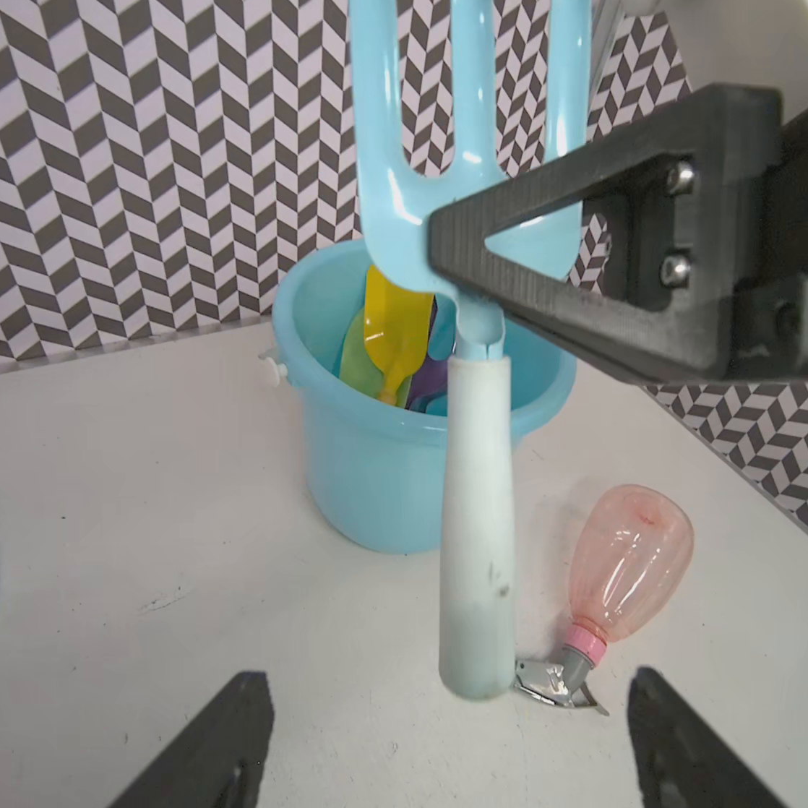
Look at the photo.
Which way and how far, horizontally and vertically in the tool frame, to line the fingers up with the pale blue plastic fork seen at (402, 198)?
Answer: Left: 3 millimetres; up: 73 millimetres.
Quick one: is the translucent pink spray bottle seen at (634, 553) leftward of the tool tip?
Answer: No.
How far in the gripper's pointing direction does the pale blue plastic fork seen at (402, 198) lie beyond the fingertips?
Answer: 85 millimetres.
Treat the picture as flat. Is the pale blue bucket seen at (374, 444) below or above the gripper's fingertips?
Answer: Above.
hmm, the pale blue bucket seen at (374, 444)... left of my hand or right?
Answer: Left.
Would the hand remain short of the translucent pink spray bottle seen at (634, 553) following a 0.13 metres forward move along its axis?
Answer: Yes.
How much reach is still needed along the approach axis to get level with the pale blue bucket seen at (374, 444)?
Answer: 211 millimetres.
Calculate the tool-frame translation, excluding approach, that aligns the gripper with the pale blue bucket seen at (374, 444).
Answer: Left: 26 millimetres; down: 83 millimetres.
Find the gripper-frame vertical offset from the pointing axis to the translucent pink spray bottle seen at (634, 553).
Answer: Down: 196 millimetres.
